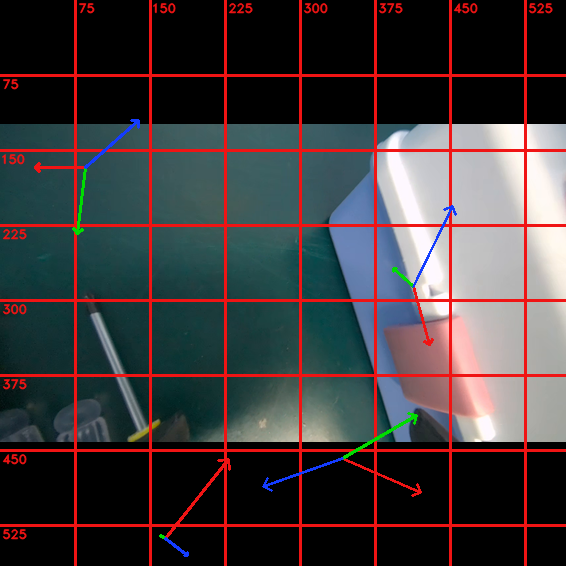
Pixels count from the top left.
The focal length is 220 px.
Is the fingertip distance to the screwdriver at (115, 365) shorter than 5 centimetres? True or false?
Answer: False.
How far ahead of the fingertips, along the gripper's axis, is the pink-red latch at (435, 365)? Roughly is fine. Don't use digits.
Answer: Two centimetres.
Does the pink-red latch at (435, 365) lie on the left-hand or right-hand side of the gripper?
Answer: Right.
